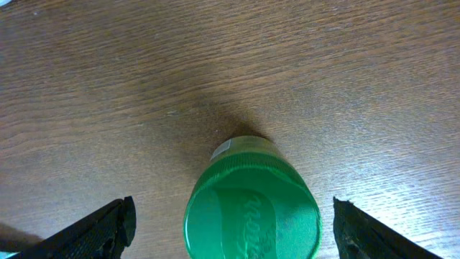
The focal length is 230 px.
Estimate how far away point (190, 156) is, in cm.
19.4
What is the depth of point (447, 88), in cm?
17.5
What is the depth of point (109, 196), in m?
0.203
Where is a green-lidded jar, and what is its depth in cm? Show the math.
Position in the image: (253, 219)
Edge pixels: (190, 197), (313, 197)
Size in pixels = 313 - 190 = 123 px
Actual size ~ 5.5 cm
Distance = focal length * actual size / size in pixels = 230 * 5.5 / 123 = 10.3 cm
